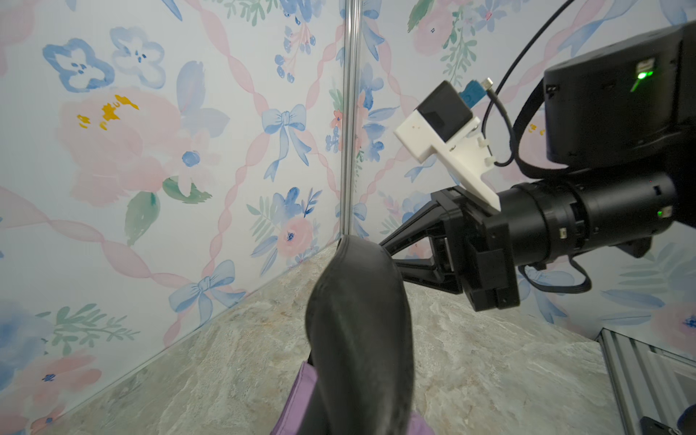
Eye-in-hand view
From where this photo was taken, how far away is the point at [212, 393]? The point at [212, 393] appears at a camera distance of 41.0 centimeters.
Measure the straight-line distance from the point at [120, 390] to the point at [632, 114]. In the real scene, the point at [120, 390] and the point at [632, 114] are separated by 68.1 centimeters, point to point.
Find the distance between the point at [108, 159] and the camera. Measured from the camera, the point at [108, 159] is 36.3 centimeters away.
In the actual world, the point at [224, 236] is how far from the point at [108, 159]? The vector from the point at [224, 236] to the point at [108, 159] has a length of 23.6 centimeters.
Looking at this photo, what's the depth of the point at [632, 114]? In camera coordinates, the point at [632, 114] has a depth of 13.5 centimeters.
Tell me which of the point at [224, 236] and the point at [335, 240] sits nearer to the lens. From the camera's viewpoint, the closer of the point at [224, 236] and the point at [335, 240] is the point at [224, 236].
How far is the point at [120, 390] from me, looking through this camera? The point at [120, 390] has a depth from the camera of 40.8 centimeters.
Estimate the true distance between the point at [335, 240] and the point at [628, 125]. Going straight from the point at [335, 240] to the point at [628, 125] covers 80.7 centimeters.
